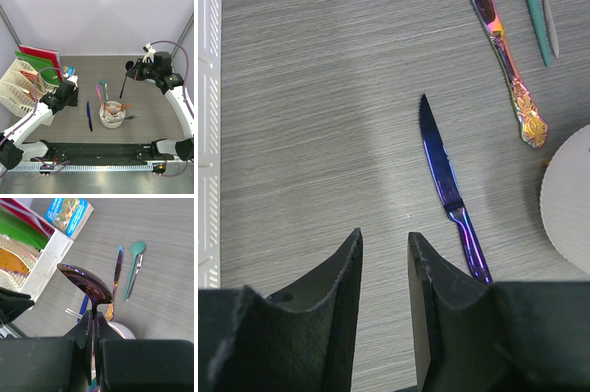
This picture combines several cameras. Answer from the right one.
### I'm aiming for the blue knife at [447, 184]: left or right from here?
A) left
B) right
B

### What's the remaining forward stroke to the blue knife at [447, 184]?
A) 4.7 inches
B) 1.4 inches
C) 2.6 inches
A

